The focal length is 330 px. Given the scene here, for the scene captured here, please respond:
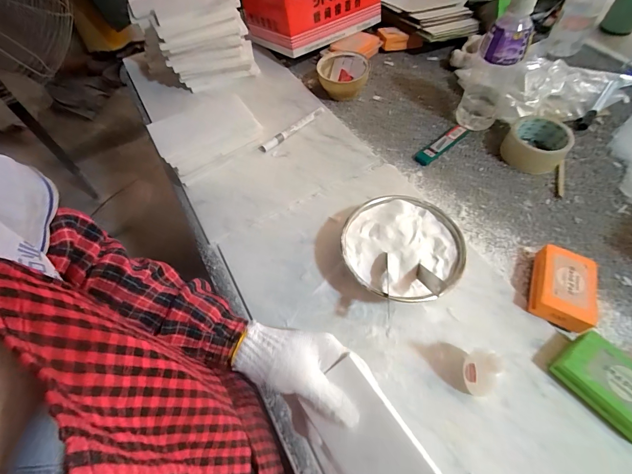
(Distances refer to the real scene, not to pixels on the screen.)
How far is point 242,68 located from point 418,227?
50.7 centimetres

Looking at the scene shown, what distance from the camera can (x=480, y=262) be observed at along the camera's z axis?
1.473 ft

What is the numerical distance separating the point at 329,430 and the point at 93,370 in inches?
9.01

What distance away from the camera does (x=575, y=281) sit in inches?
15.80

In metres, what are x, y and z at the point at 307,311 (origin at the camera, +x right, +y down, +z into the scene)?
(-0.011, 0.092, 0.416)

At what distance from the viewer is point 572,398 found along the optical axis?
35.7cm

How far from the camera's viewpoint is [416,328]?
403 millimetres

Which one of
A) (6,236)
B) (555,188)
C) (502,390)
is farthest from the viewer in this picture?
(555,188)

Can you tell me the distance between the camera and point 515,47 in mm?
461

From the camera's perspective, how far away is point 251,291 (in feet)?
1.451

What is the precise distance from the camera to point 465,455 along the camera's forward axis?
335 millimetres

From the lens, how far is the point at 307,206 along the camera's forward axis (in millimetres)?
509

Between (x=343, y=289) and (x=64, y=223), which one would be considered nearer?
(x=64, y=223)

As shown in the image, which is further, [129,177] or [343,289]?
[129,177]

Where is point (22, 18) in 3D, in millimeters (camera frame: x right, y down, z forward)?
(-856, -637, 941)

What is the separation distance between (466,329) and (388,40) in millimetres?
607

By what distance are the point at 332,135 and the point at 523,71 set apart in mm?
364

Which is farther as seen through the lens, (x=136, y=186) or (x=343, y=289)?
(x=136, y=186)

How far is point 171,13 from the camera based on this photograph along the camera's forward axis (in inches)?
24.37

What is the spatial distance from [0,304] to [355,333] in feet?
1.076

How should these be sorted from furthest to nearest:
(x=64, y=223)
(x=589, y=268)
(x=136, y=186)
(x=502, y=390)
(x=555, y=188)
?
(x=136, y=186) → (x=555, y=188) → (x=589, y=268) → (x=502, y=390) → (x=64, y=223)

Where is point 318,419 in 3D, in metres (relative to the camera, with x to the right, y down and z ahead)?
(0.002, 0.177, 0.327)

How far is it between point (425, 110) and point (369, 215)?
31.1cm
